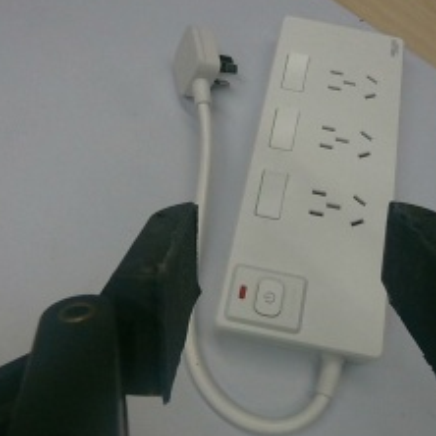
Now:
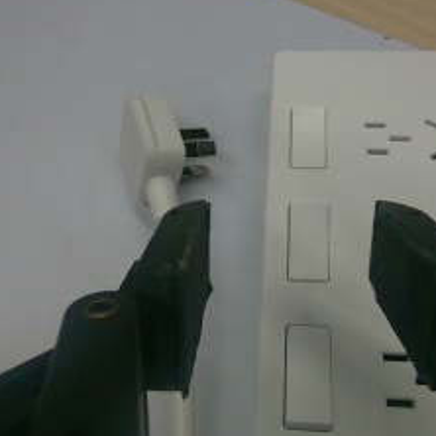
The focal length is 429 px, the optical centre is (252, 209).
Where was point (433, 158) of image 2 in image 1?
[365, 97]
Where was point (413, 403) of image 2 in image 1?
[322, 213]
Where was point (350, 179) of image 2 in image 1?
[315, 100]
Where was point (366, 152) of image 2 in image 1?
[327, 87]
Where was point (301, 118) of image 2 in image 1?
[293, 60]
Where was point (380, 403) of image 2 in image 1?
[305, 211]
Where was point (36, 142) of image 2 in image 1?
[115, 45]
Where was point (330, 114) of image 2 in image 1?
[311, 61]
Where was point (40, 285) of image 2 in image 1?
[115, 133]
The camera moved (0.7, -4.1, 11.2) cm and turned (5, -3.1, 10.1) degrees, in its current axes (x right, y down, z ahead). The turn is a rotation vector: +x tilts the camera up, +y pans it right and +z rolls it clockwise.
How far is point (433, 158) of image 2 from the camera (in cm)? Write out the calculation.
Same point in image 1: (365, 97)
Lens distortion: small
Corrected for the turn = (365, 97) rotated by (-5, 3.1, -10.1) degrees = (369, 115)
Parallax in x = 369 - 433 = -64 px
Pixels from centre = 369 - 252 = 117 px
Depth = (focal length × move right - pixels from centre × move ahead) / parallax = (429 × 0.7 - 117 × 11.2) / (-64) = (300.3 - 1310.4) / (-64) = -1010.1 / (-64) = 15.8 cm
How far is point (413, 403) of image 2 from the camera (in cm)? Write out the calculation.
Same point in image 1: (322, 213)
Lens distortion: small
Corrected for the turn = (322, 213) rotated by (-5, 3.1, -10.1) degrees = (349, 236)
Parallax in y = 236 - 403 = -167 px
Pixels from centre = 236 - 209 = 27 px
Depth = (focal length × move down - pixels from centre × move ahead) / parallax = (429 × (-4.1) - 27 × 11.2) / (-167) = (-1758.9 - 302.4) / (-167) = -2061.3 / (-167) = 12.3 cm
